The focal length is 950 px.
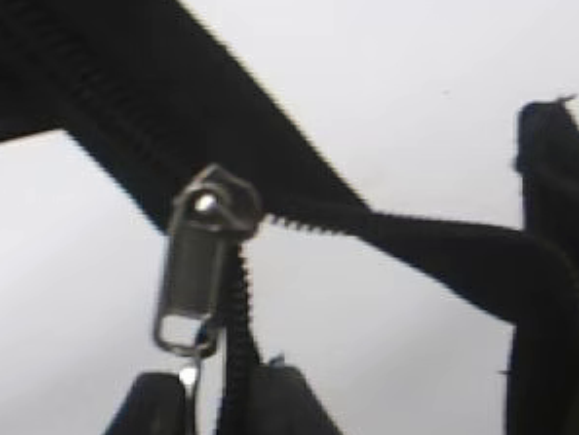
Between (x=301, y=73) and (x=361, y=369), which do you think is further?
(x=301, y=73)

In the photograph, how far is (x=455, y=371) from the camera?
0.375 m

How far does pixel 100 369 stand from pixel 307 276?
11.6 cm

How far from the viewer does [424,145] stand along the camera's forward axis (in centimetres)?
44.7

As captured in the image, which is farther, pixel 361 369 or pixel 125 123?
pixel 361 369

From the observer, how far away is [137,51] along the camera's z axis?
119 mm

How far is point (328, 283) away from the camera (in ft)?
1.408

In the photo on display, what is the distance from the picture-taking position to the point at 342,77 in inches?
19.72

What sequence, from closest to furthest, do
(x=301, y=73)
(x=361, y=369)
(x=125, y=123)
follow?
(x=125, y=123), (x=361, y=369), (x=301, y=73)

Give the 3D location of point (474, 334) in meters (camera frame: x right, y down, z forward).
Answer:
(0.072, 0.046, 0.380)

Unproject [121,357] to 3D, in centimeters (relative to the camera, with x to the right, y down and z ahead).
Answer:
(-8.2, 6.9, 46.3)

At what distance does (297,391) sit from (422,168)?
337 millimetres

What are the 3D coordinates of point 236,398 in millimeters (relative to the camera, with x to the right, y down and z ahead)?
(-6, 22, 117)

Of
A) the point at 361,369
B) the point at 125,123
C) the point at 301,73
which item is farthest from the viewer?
the point at 301,73

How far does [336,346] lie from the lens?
40.7cm

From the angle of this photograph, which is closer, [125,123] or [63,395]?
[125,123]

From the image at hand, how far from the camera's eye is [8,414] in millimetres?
477

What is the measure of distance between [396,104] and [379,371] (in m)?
0.143

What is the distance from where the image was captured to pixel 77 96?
0.117 m

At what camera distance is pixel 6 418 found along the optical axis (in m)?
0.476

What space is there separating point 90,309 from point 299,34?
7.51 inches

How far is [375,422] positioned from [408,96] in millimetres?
168

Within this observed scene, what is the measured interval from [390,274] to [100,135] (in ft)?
1.001
